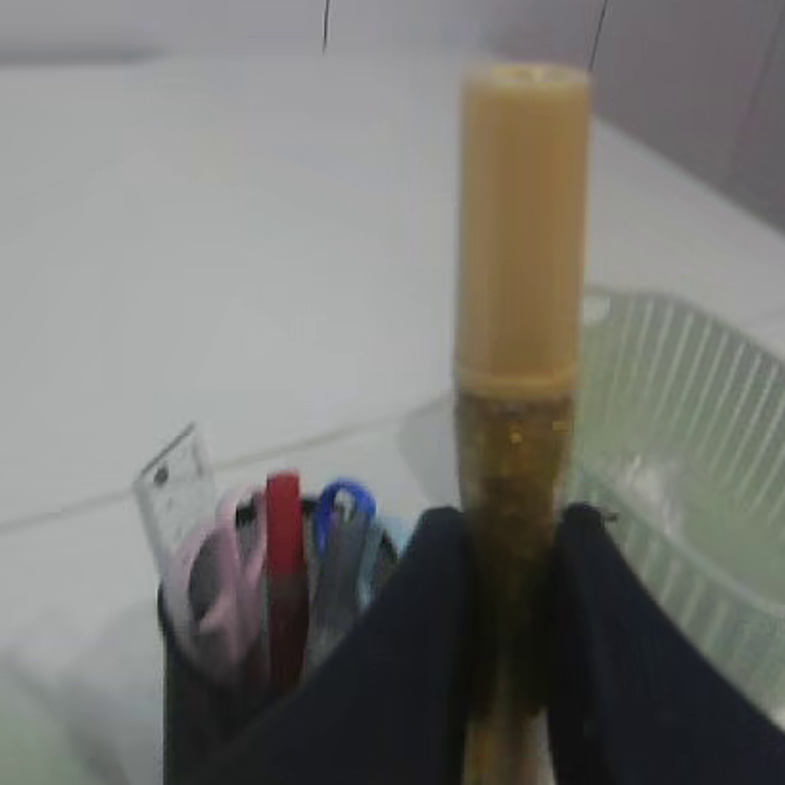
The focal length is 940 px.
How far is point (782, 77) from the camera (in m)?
1.457
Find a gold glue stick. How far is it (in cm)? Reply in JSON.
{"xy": [523, 110], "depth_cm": 9.2}
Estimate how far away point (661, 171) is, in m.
0.946
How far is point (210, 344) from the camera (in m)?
0.579
